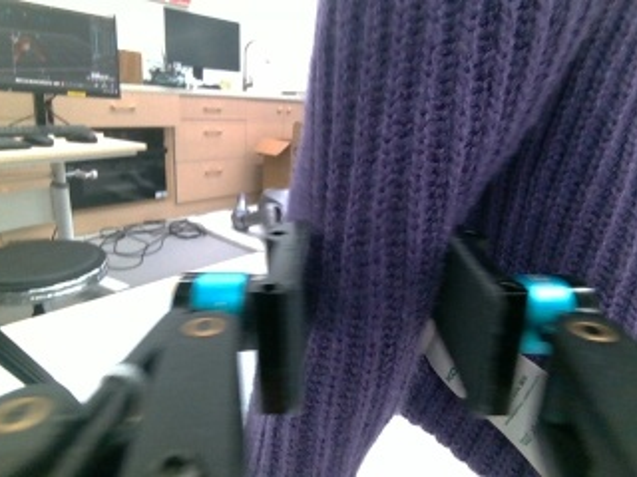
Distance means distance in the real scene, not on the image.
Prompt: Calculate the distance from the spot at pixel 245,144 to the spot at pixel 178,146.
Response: 0.5 m

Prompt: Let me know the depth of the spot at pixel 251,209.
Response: 2.8 m

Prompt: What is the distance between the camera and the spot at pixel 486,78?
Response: 0.1 m

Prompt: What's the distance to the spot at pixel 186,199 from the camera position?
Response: 3.0 m

